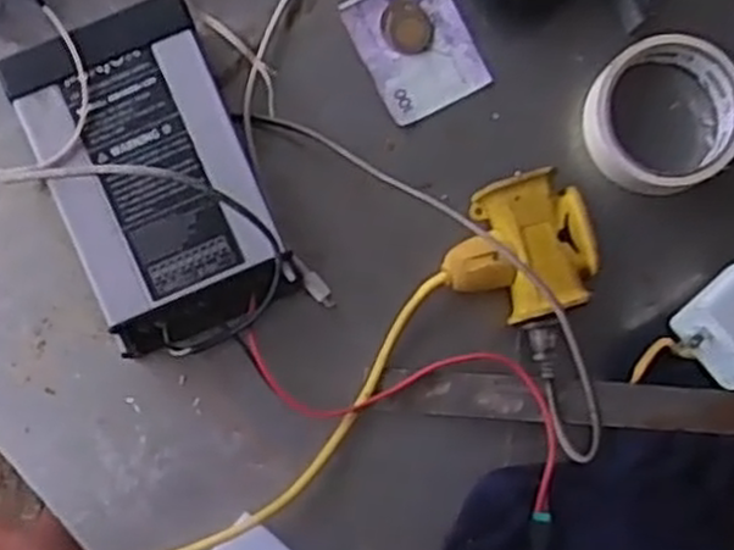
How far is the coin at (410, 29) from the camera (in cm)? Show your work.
Edge pixels: (406, 0), (406, 55)
Physical size ≈ 3.5 cm
Size in the image = 55 − 0 = 55 px
Focal length ≈ 910 px
Depth = focal length × physical size / size in the image = 910 × 3.5 / 55 = 57.9 cm
